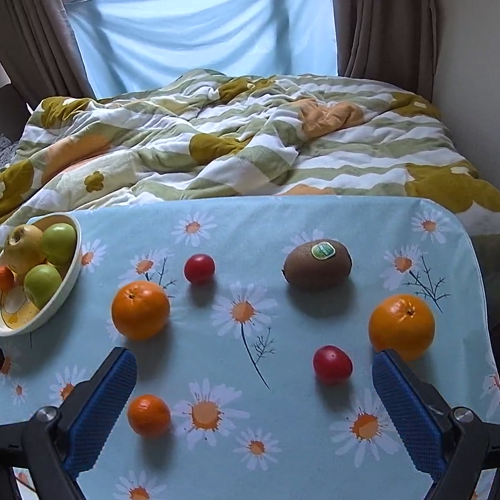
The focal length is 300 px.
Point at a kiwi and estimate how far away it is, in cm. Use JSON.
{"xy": [319, 264], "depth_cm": 26.2}
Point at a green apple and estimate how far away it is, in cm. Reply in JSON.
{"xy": [41, 281], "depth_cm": 27.5}
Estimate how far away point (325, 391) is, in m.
0.23
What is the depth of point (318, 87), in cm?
95.1
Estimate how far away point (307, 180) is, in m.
0.64
